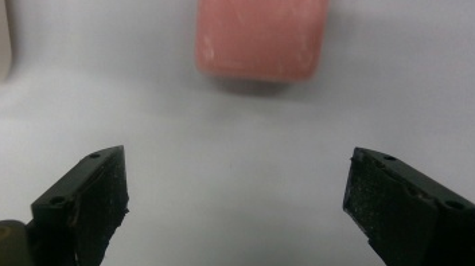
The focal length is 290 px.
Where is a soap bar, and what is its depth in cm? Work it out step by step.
Location: (260, 26)
Endpoints: (197, 36), (322, 36)
Apparent span = 322 - 197 = 125 px
Actual span ~ 5.1 cm
Depth = focal length * actual span / apparent span = 290 * 5.1 / 125 = 11.8 cm
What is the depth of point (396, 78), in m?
0.145
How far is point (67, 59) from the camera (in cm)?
15.5
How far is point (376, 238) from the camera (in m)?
0.083
